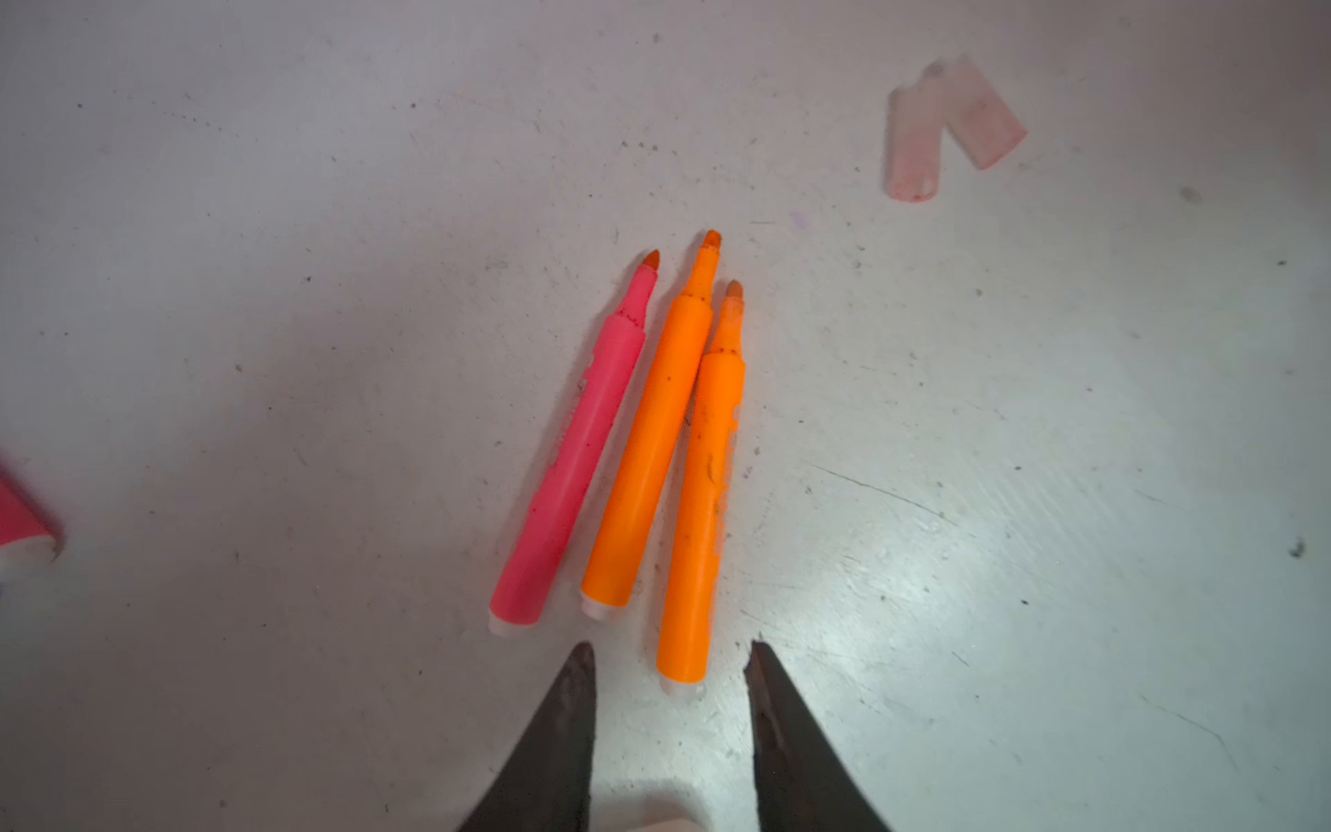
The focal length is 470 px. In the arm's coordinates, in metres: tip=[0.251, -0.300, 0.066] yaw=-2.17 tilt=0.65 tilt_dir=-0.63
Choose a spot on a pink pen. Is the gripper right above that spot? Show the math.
Pink pen: pixel (572, 462)
Spot straight below the gripper: (662, 619)
Error right in the image: about -0.028 m
Error up in the image: about 0.045 m
Image right, in the arm's axes = (cos(yaw), sin(yaw)) = (cos(-2.17), sin(-2.17)) = (-0.564, -0.826)
Image up, in the arm's axes = (-sin(yaw), cos(yaw)) = (0.826, -0.564)
Move = error right * image right + error up * image up = -0.028 * (-0.564, -0.826) + 0.045 * (0.826, -0.564) = (0.053, -0.002) m
Goal = tip + move = (0.251, -0.300) + (0.053, -0.002) = (0.304, -0.302) m
Length of the move = sqrt(0.053^2 + (-0.002)^2) = 0.053 m
Lined up (within 0.02 m)? 0.053 >= 0.02, so no
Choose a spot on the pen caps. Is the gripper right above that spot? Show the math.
Pen caps: pixel (916, 137)
Spot straight below the gripper: (662, 619)
Error right in the image: about 0.094 m
Error up in the image: about 0.159 m
Image right, in the arm's axes = (cos(yaw), sin(yaw)) = (cos(-2.17), sin(-2.17)) = (-0.564, -0.826)
Image up, in the arm's axes = (-sin(yaw), cos(yaw)) = (0.826, -0.564)
Move = error right * image right + error up * image up = 0.094 * (-0.564, -0.826) + 0.159 * (0.826, -0.564) = (0.078, -0.167) m
Goal = tip + move = (0.251, -0.300) + (0.078, -0.167) = (0.329, -0.467) m
Length of the move = sqrt(0.078^2 + (-0.167)^2) = 0.184 m
Lined up (within 0.02 m)? 0.184 >= 0.02, so no
